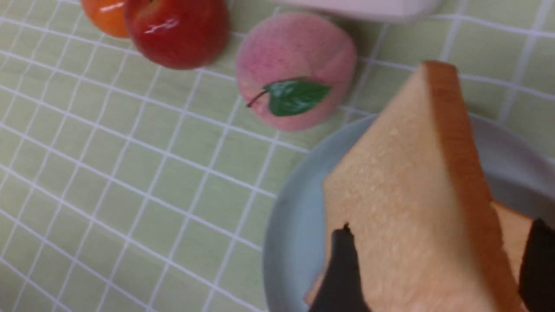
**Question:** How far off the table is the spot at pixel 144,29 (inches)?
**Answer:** ~3 inches.

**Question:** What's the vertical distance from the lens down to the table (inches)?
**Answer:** ~10 inches.

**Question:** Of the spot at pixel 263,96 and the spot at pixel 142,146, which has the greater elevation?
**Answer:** The spot at pixel 263,96.

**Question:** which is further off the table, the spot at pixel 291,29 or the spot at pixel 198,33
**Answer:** The spot at pixel 291,29.

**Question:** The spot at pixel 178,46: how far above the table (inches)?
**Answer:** ~2 inches.

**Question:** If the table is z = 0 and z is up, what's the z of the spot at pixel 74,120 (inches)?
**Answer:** ~0 inches.

